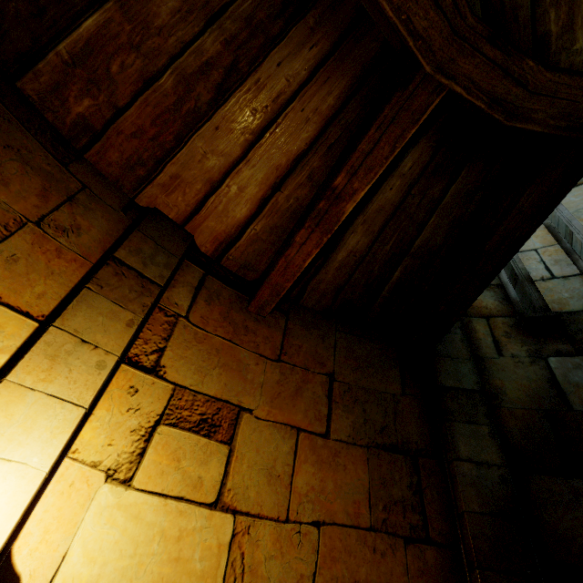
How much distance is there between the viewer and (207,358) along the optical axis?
2.72m

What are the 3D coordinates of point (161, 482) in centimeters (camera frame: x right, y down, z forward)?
(-92, 135, 206)

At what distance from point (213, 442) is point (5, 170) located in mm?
2561

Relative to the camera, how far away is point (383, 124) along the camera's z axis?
5.74 ft

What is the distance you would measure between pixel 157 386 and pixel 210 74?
2366 millimetres

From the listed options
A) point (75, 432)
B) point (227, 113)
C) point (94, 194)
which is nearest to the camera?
point (75, 432)

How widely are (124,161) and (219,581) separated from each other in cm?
334

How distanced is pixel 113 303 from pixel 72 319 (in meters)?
0.29

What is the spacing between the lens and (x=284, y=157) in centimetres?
240

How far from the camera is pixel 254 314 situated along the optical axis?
330 cm

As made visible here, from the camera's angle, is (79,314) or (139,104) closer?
(79,314)

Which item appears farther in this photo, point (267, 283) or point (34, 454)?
point (267, 283)

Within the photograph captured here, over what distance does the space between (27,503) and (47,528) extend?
0.76 ft

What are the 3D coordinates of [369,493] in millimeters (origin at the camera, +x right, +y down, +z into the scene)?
(684, 1771, 2559)

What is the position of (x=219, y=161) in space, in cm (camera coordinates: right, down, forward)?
(-61, -112, 250)

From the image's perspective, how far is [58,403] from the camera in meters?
1.79

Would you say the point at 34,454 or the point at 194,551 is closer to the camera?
the point at 34,454

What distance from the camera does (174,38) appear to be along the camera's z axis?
194cm

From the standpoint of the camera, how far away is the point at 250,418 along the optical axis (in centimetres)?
263

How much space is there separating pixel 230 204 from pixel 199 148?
1.75 ft

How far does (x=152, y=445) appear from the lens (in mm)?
2131

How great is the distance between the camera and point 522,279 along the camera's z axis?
420 cm

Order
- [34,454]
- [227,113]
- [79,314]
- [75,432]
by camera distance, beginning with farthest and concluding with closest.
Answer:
[227,113], [79,314], [75,432], [34,454]
